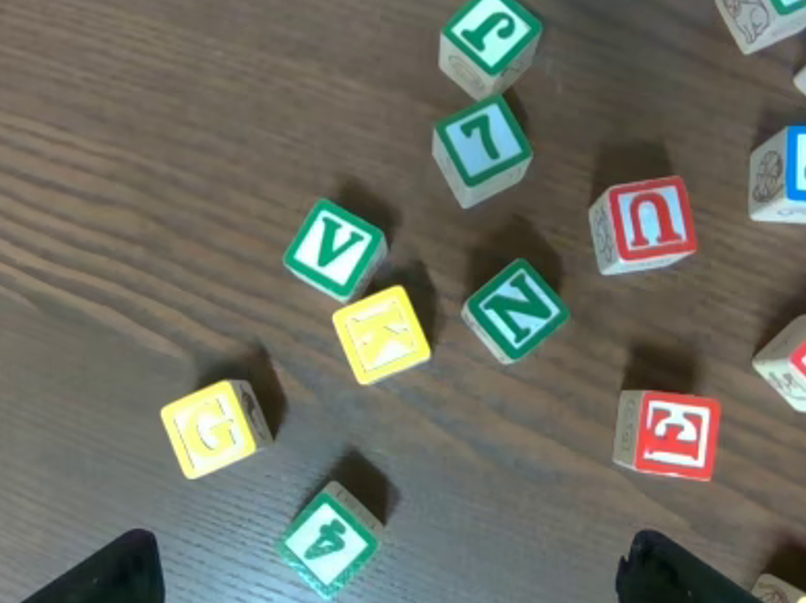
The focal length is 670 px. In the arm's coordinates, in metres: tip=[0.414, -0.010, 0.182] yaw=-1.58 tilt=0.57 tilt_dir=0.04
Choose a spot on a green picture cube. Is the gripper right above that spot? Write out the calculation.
Green picture cube: at (335, 250)
Going straight down, the gripper lands at: (396, 464)
Gap right in the image ≈ -0.024 m
Gap up in the image ≈ 0.084 m
Image right, in the arm's axes = (cos(yaw), sin(yaw)) = (cos(-1.58), sin(-1.58)) = (-0.009, -1.000)
Image up, in the arm's axes = (-sin(yaw), cos(yaw)) = (1.000, -0.009)
Move = gap right × image right + gap up × image up = -0.024 × (-0.009, -1.000) + 0.084 × (1.000, -0.009) = (0.084, 0.023) m
New position = tip + move = (0.414, -0.010) + (0.084, 0.023) = (0.498, 0.013) m
Length of the move = √(0.084² + 0.023²) = 0.087 m
Lined up (within 0.02 m)? 0.087 ≥ 0.02, so no
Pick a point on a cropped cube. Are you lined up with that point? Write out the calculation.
Cropped cube: at (515, 312)
Going straight down, the gripper lands at: (396, 464)
Gap right in the image ≈ 0.044 m
Gap up in the image ≈ 0.059 m
Image right, in the arm's axes = (cos(yaw), sin(yaw)) = (cos(-1.58), sin(-1.58)) = (-0.009, -1.000)
Image up, in the arm's axes = (-sin(yaw), cos(yaw)) = (1.000, -0.009)
Move = gap right × image right + gap up × image up = 0.044 × (-0.009, -1.000) + 0.059 × (1.000, -0.009) = (0.059, -0.045) m
New position = tip + move = (0.414, -0.010) + (0.059, -0.045) = (0.473, -0.055) m
Length of the move = √(0.059² + (-0.045)²) = 0.074 m
Lined up (within 0.02 m)? 0.074 ≥ 0.02, so no
